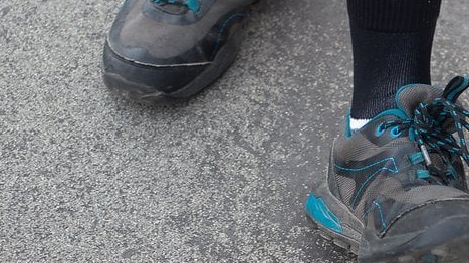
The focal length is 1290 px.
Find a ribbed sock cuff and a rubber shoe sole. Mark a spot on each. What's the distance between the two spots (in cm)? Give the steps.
Ribbed sock cuff: at (395, 9), depth: about 110.5 cm
Rubber shoe sole: at (223, 59), depth: about 130.1 cm
Difference in the image plane: about 17.3 cm
Depth difference = 130.1 - 110.5 = 19.6 cm
Total distance = sqrt(difference in the image plane^2 + depth difference^2) = sqrt(17.3^2 + 19.6^2) = 26.1 cm
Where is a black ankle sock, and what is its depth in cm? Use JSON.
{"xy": [390, 43], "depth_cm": 112.5}
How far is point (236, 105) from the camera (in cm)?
129.0
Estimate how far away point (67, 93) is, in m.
1.289
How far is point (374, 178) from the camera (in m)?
1.119
